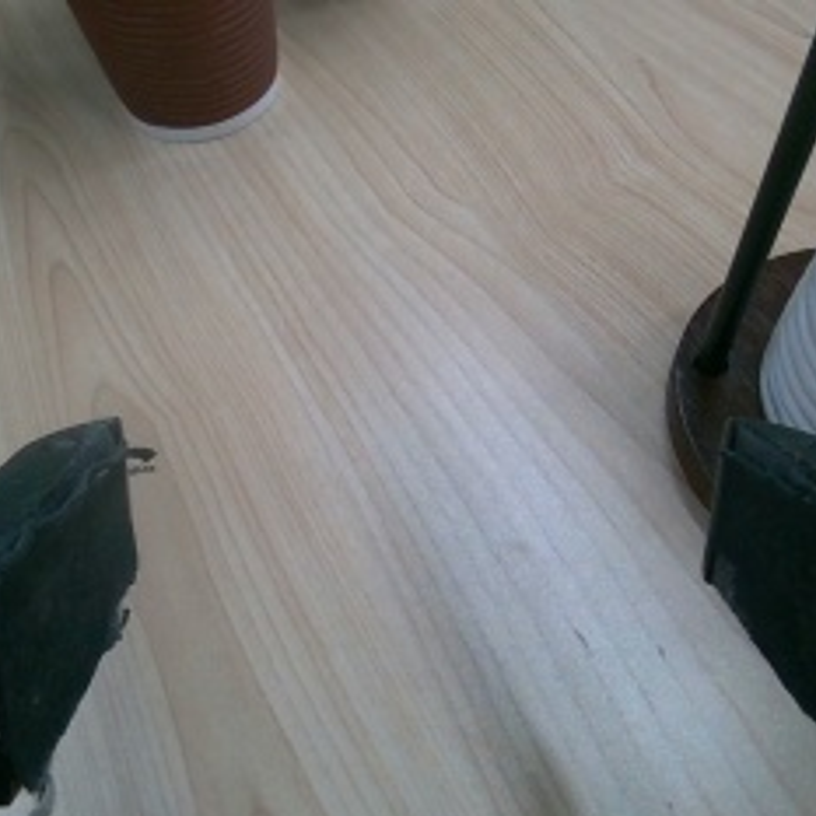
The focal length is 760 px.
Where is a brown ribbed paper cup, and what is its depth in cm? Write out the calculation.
Position in the image: (187, 50)
Endpoints: (106, 70), (274, 70)
Span in pixels = 274 − 106 = 168 px
Actual span ≈ 6.1 cm
Distance = focal length × actual span ÷ span in pixels = 760 × 6.1 ÷ 168 = 27.6 cm
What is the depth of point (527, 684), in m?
0.168
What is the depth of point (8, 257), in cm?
26.4
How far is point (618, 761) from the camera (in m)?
0.158
